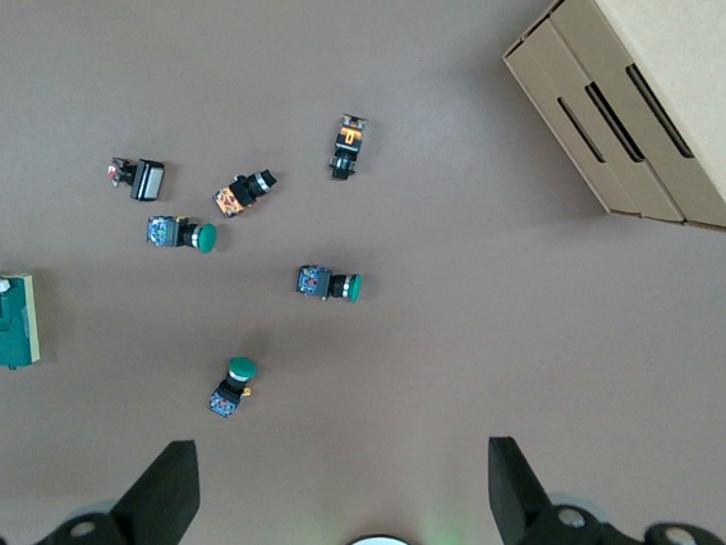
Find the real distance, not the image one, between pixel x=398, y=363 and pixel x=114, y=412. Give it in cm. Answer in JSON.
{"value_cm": 40.9}
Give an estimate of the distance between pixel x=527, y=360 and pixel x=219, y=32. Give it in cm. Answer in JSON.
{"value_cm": 58.0}
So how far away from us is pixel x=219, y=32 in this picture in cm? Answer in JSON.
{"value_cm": 60.6}
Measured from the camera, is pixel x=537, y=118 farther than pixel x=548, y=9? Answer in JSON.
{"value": true}
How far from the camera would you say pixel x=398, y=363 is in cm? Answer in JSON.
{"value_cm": 67.8}
